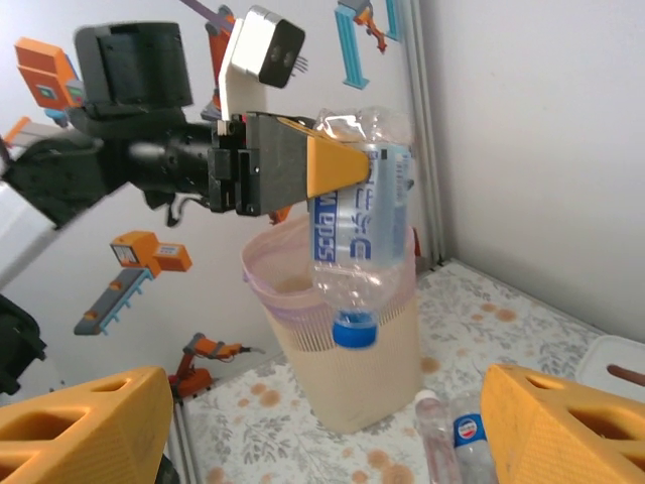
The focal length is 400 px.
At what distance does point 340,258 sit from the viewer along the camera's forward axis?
0.259m

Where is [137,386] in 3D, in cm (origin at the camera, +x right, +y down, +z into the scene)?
(-3.8, 2.9, 8.0)

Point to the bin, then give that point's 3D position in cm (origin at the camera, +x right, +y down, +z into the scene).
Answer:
(378,368), at (8.3, 19.2, 59.8)

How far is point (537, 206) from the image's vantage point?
778 mm

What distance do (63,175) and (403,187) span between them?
247mm

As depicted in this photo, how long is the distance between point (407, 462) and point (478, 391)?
173 millimetres

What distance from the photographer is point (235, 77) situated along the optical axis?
0.878 ft

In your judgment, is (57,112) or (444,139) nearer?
(57,112)

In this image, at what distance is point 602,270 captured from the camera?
2.311ft

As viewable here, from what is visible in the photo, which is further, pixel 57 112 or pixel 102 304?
pixel 102 304

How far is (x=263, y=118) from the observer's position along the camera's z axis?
0.234 m

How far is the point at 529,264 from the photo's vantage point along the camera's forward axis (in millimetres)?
855

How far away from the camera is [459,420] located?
566 millimetres

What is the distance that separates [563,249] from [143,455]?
84.5 cm

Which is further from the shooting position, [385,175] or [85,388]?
[385,175]

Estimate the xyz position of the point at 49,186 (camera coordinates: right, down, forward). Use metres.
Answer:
(-0.205, -0.041, 0.295)

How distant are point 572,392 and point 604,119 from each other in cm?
69.0

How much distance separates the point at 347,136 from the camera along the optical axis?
0.253m
